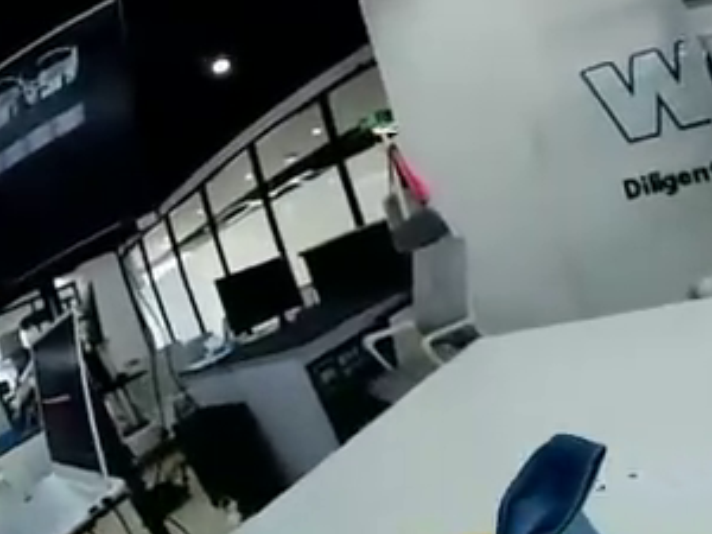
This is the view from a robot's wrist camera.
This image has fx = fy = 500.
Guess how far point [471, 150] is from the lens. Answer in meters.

2.66 meters.

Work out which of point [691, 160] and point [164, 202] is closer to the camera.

Point [691, 160].

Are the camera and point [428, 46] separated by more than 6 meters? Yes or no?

No.

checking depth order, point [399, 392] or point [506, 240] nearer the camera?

Point [399, 392].

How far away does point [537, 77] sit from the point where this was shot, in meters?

2.44 meters.

